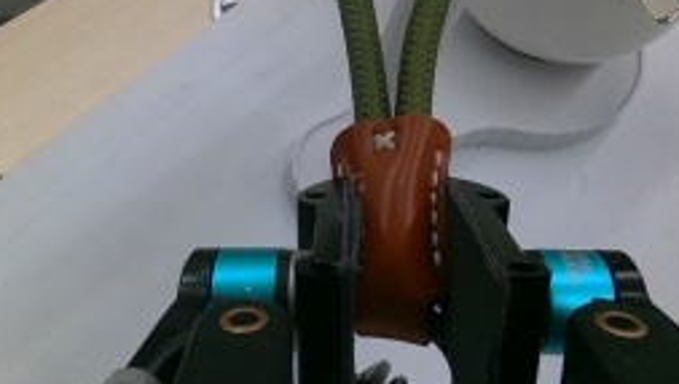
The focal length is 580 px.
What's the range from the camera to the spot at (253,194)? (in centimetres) The spot at (253,194) sits about 25.8 centimetres away.
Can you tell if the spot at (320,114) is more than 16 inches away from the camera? No.
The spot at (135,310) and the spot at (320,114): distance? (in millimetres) I get 125 millimetres.
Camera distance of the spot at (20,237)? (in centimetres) Around 22.9 centimetres.
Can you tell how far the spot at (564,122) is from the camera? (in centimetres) It's about 29.8 centimetres away.
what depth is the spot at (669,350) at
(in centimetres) The spot at (669,350) sits about 6.5 centimetres away.
